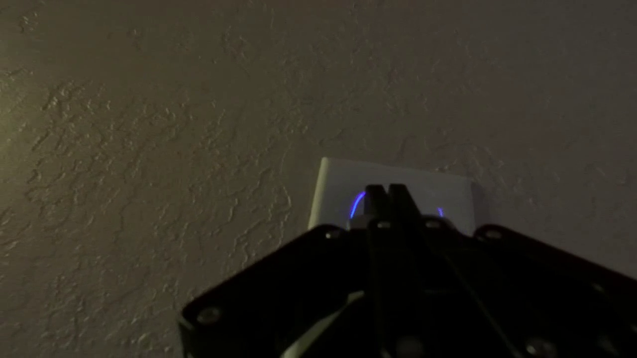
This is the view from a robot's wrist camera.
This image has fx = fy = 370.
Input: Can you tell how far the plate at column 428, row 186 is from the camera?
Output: 19.3cm
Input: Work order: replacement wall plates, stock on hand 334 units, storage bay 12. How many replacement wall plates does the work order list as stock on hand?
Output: 334 units
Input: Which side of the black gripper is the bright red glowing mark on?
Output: There is no red glowing mark; the glowing marks are blue-violet, with one on each side of the gripper tips.
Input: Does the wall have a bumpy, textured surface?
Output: Yes, it does.
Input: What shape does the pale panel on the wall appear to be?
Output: It appears roughly rectangular, with straight edges.
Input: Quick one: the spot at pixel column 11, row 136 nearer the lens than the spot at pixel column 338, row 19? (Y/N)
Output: Y
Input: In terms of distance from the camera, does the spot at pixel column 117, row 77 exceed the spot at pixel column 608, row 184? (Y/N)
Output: Y
